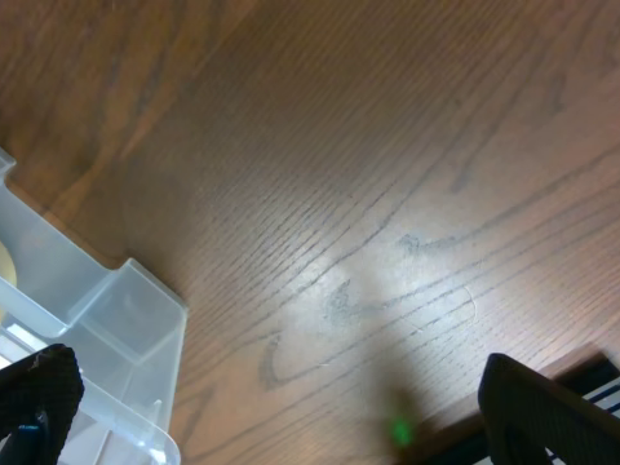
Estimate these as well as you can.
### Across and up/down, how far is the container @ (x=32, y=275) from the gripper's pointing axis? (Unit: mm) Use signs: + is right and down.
(-191, 97)

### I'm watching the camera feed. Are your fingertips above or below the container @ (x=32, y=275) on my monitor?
below

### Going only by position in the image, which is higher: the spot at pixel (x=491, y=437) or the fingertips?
the fingertips

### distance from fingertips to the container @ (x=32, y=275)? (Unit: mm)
299

